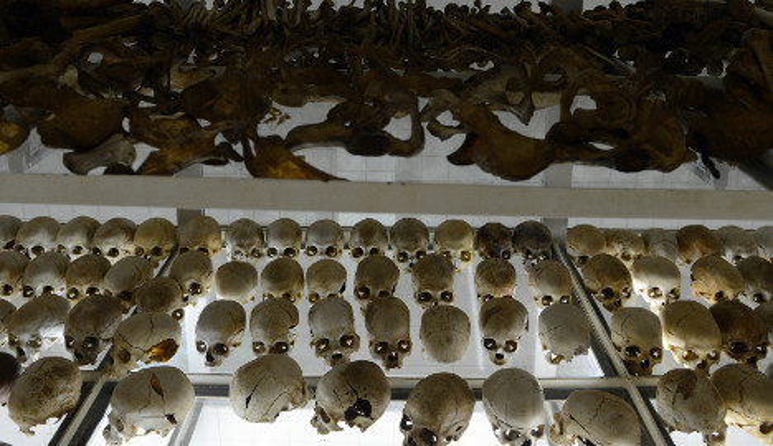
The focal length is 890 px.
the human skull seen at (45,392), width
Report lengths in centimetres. 11.5
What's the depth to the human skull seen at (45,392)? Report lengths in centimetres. 173.8
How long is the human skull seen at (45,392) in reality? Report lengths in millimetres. 165
